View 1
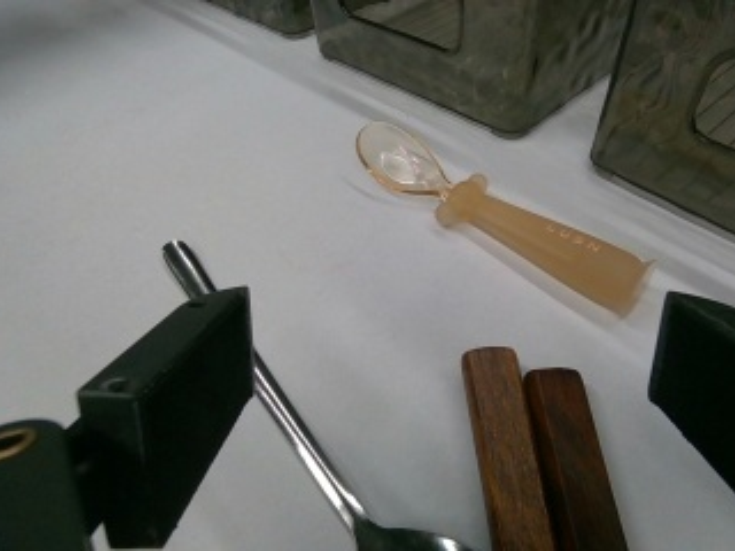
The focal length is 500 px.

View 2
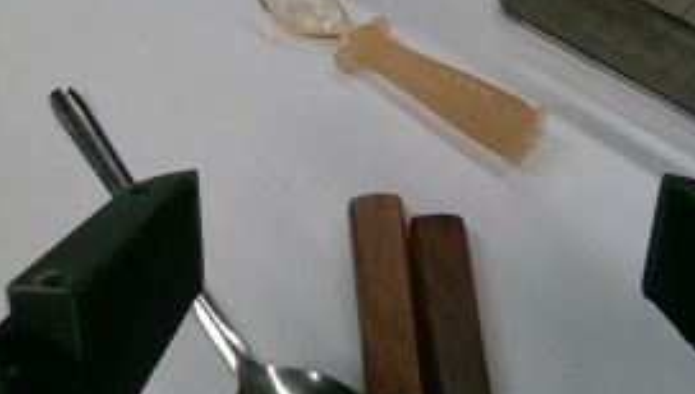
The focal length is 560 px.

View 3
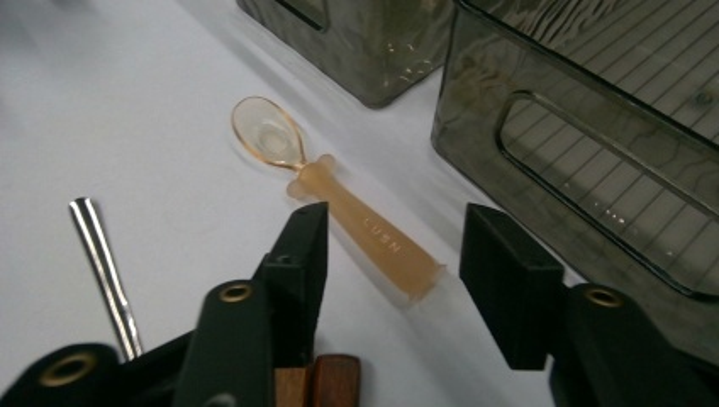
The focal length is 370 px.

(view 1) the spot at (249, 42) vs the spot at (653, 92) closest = The spot at (653, 92)
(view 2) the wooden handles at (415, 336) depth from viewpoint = 14.1 cm
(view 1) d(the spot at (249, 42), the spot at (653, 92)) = 25.5 cm
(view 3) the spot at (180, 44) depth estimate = 24.0 cm
